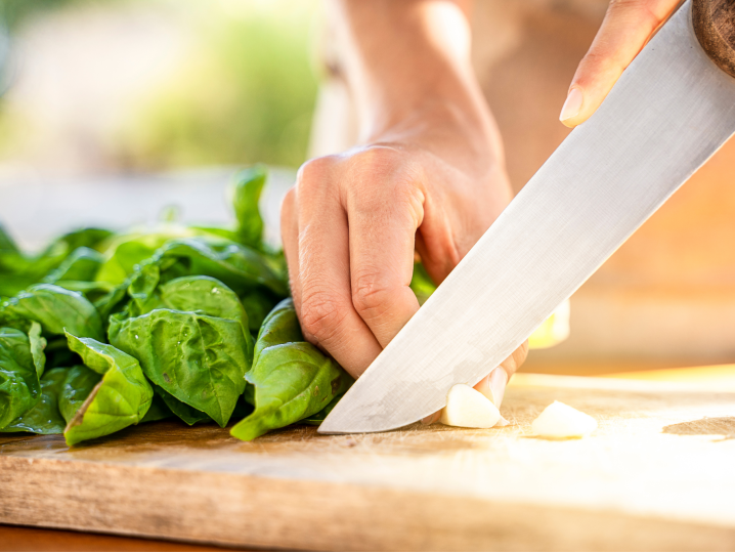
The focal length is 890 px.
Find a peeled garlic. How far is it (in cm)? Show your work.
Position in the image: (469, 409)
Endpoints: (446, 402), (500, 417)
Span in pixels = sqrt((500 - 446)**2 + (417 - 402)**2) = 56 px
Physical span ~ 1.8 cm
Depth = focal length * physical span / span in pixels = 890 * 1.8 / 56 = 28.6 cm
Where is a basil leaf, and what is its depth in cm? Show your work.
Position in the image: (189, 356)
Endpoints: (112, 317), (244, 383)
Span in pixels = sqrt((244 - 112)**2 + (383 - 317)**2) = 148 px
Physical span ~ 5.0 cm
Depth = focal length * physical span / span in pixels = 890 * 5.0 / 148 = 30.1 cm
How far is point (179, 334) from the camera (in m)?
0.299
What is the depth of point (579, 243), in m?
0.296
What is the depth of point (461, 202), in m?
0.337
